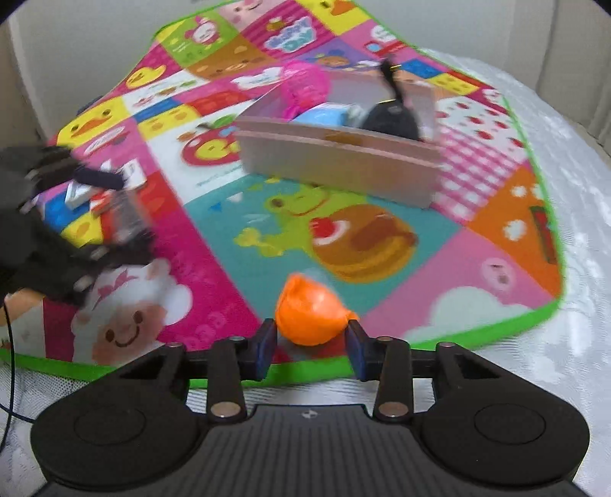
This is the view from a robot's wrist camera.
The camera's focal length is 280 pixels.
Please tell me the depth of the point at x=529, y=316 as seen from the camera.
17.5 cm

Estimate the camera's range to the colourful play mat at pixel x=382, y=244.
22.7 cm

I want to know how far the box at pixel x=336, y=164 is from the camera.
25.1 cm

Seen from the camera, which is farther off, the point at x=105, y=330 or the orange toy shell at pixel x=311, y=317?
the point at x=105, y=330

What distance is the point at x=256, y=112 from the camera at?
27.6 cm

between the point at x=142, y=77 and the point at x=399, y=231 which is further from camera
the point at x=142, y=77

Order the point at x=286, y=387 and the point at x=267, y=33 by distance to the camera: which is closest?
the point at x=286, y=387

